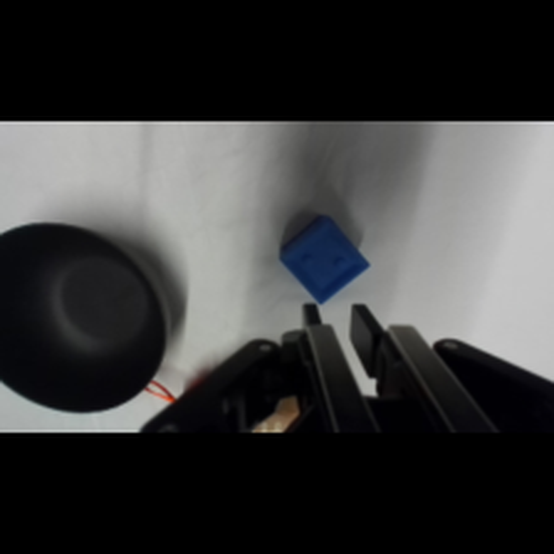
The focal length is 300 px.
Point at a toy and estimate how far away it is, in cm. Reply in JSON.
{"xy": [322, 258], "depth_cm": 25.0}
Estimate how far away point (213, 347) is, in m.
0.327
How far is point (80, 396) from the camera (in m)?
0.290
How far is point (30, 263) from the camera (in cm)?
28.2
